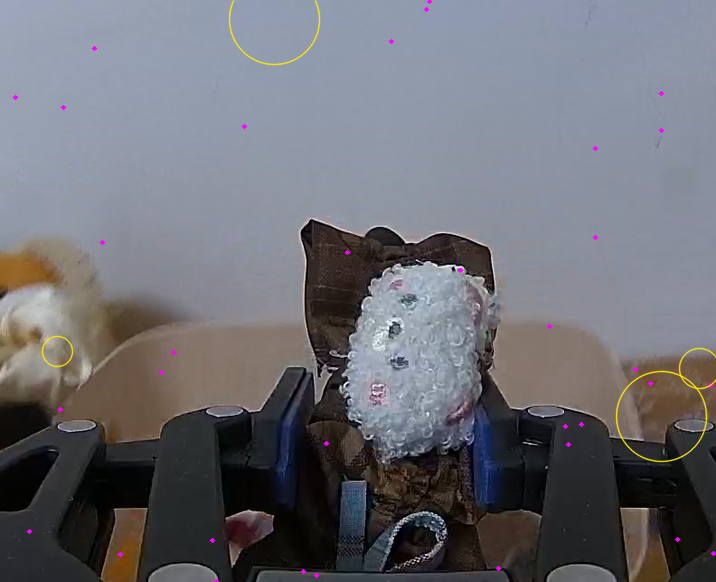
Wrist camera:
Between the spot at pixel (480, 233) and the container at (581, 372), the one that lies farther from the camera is the spot at pixel (480, 233).
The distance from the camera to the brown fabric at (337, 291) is 0.144 meters.
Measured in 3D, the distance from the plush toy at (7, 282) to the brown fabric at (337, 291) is 0.384 meters.
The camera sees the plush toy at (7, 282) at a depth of 0.439 meters.
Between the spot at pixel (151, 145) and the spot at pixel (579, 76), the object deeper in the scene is the spot at pixel (151, 145).
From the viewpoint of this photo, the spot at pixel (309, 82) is 0.465 meters away.
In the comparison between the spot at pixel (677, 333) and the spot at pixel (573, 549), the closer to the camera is the spot at pixel (573, 549).
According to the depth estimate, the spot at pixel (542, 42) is 0.420 meters from the camera.
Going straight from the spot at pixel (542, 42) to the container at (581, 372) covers 0.220 meters.
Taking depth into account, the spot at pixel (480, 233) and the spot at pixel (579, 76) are 0.136 meters apart.
